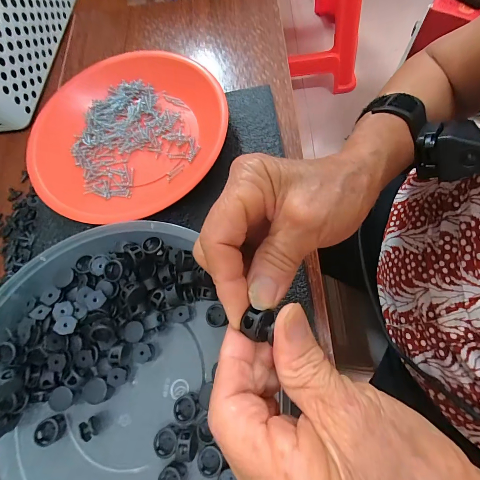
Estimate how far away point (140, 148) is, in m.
0.273
